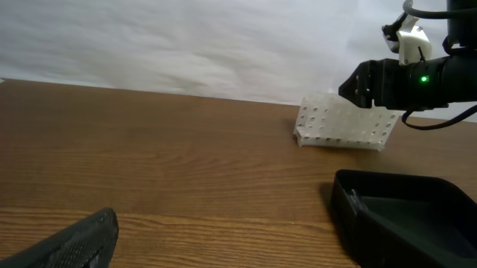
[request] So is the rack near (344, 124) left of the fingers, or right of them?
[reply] right
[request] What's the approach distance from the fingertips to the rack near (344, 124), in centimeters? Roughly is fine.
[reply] 36 cm
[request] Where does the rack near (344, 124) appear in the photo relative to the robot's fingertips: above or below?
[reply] above
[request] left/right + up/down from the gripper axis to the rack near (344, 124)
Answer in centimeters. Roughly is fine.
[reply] 20 cm to the right, 11 cm down
